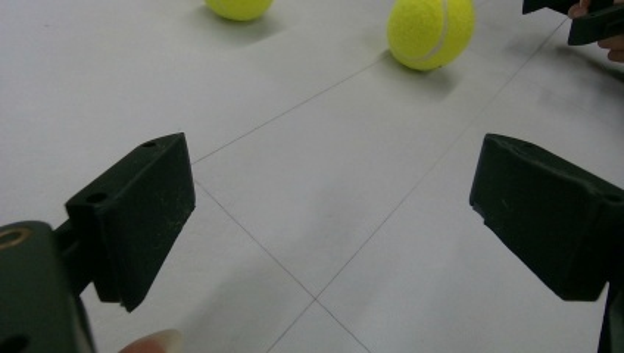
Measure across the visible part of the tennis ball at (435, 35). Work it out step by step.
True span ≈ 6.2 cm
Edges: (387, 35), (471, 35)
Apparent span = 471 - 387 = 84 px
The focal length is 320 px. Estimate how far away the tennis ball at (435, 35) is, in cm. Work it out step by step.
Distance from the camera = focal length × true span / apparent span = 320 × 6.2 / 84 = 23.6 cm
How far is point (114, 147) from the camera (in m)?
0.164
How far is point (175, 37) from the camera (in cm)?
23.8
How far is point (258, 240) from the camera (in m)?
0.147
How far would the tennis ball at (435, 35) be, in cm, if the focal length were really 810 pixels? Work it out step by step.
Distance from the camera = focal length × true span / apparent span = 810 × 6.2 / 84 = 59.8 cm
